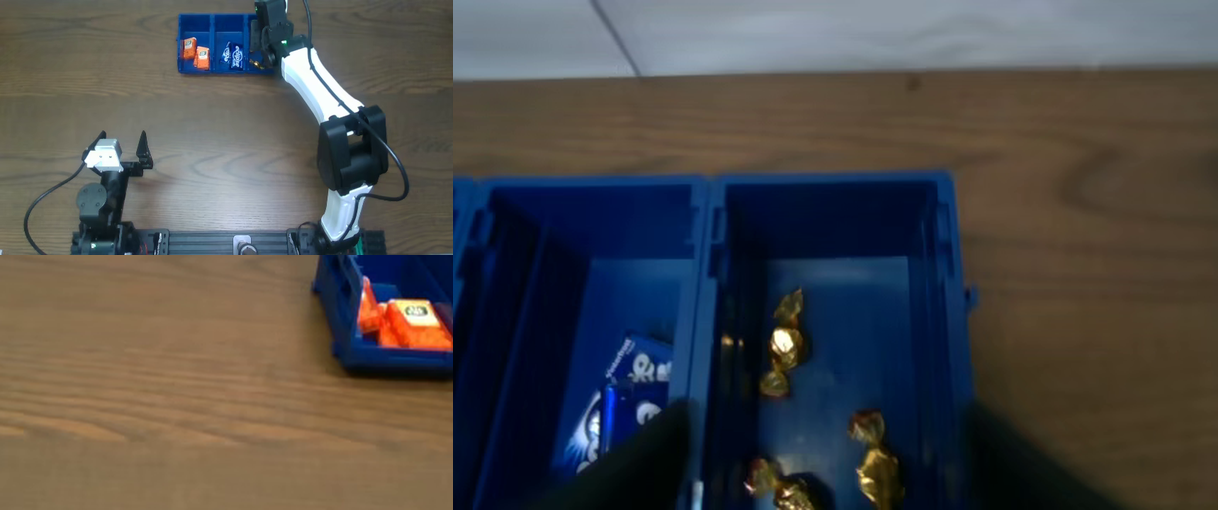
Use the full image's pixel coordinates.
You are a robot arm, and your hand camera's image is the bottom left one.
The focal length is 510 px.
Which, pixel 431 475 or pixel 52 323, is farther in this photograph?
pixel 52 323

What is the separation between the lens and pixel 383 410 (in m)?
0.37

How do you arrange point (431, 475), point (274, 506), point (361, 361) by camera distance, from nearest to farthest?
1. point (274, 506)
2. point (431, 475)
3. point (361, 361)

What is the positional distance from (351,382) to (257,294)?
0.442 feet

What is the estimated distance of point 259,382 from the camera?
0.38 meters

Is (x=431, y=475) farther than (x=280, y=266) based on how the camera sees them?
No

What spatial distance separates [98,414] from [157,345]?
8.6cm

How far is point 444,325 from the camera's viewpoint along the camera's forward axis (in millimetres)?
400

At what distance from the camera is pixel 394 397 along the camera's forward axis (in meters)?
0.38

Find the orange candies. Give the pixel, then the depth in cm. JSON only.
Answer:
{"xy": [406, 322], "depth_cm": 39.2}

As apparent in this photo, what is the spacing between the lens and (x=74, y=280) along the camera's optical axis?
46.7cm

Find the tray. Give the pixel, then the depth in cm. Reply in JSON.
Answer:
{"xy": [413, 361], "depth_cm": 37.3}

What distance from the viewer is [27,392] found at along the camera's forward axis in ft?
1.15

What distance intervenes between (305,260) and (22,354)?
1.005 ft

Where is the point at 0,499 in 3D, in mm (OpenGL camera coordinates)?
(-124, -64, -286)

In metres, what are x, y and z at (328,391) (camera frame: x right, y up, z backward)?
(0.074, -0.006, -0.378)

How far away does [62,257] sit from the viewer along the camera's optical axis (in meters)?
0.50

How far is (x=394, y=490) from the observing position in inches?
12.39

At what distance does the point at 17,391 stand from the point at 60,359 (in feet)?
0.14
